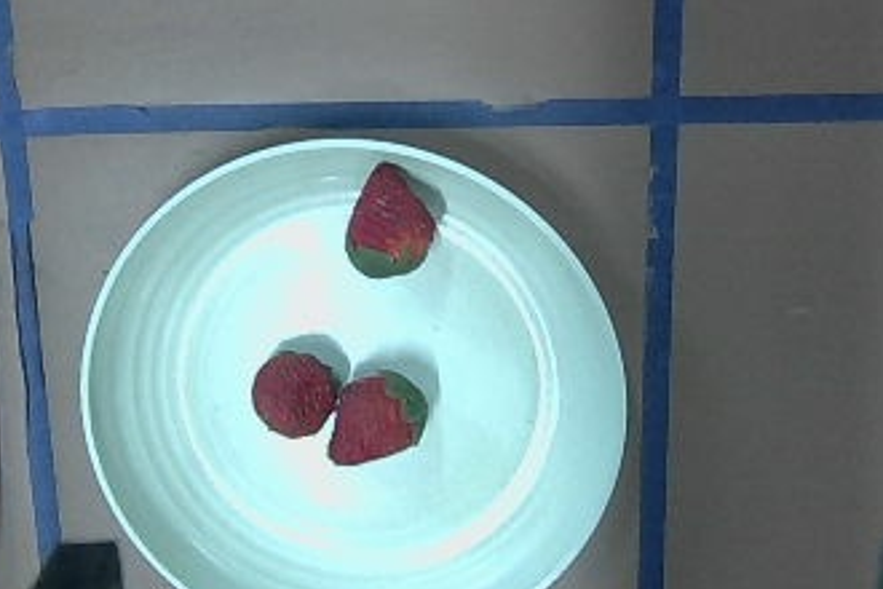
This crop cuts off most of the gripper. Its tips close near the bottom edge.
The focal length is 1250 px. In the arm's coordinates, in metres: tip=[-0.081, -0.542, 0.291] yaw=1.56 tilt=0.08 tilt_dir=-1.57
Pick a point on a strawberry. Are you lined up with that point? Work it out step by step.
Strawberry: at (389, 236)
Going straight down, the gripper lands at: (525, 215)
Error right in the picture: about -0.045 m
Error up in the picture: about -0.006 m
Picture right, in the arm's axes = (cos(yaw), sin(yaw)) = (cos(1.56), sin(1.56)) = (0.011, 1.000)
Picture up, in the arm's axes = (-sin(yaw), cos(yaw)) = (-1.000, 0.011)
Move = error right * picture right + error up * picture up = -0.045 * (0.011, 1.000) + (-0.006) * (-1.000, 0.011) = (0.006, -0.045) m
Goal = tip + move = (-0.081, -0.542) + (0.006, -0.045) = (-0.075, -0.587) m
Length of the move = sqrt(0.006^2 + (-0.045)^2) = 0.045 m
Lined up (within 0.02 m)? 0.045 >= 0.02, so no
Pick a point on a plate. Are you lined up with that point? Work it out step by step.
Plate: at (418, 550)
Going straight down, the gripper lands at: (525, 215)
Error right in the picture: about -0.040 m
Error up in the picture: about -0.132 m
Picture right, in the arm's axes = (cos(yaw), sin(yaw)) = (cos(1.56), sin(1.56)) = (0.011, 1.000)
Picture up, in the arm's axes = (-sin(yaw), cos(yaw)) = (-1.000, 0.011)
Move = error right * picture right + error up * picture up = -0.040 * (0.011, 1.000) + (-0.132) * (-1.000, 0.011) = (0.132, -0.041) m
Goal = tip + move = (-0.081, -0.542) + (0.132, -0.041) = (0.051, -0.583) m
Length of the move = sqrt(0.132^2 + (-0.041)^2) = 0.138 m
Lined up (within 0.02 m)? 0.138 >= 0.02, so no
